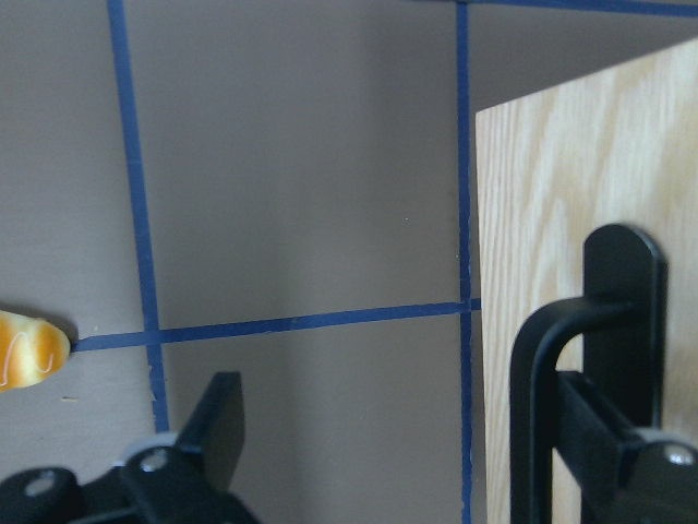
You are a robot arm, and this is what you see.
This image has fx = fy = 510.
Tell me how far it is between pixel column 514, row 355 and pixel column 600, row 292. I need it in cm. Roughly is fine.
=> About 3 cm apart.
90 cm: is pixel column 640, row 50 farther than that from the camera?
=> No
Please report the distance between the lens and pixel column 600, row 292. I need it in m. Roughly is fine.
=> Around 0.15 m.
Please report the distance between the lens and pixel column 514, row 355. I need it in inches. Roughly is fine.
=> It's 6 in away.
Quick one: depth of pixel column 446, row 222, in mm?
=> About 386 mm from the camera.
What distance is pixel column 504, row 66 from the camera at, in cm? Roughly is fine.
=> Approximately 38 cm.
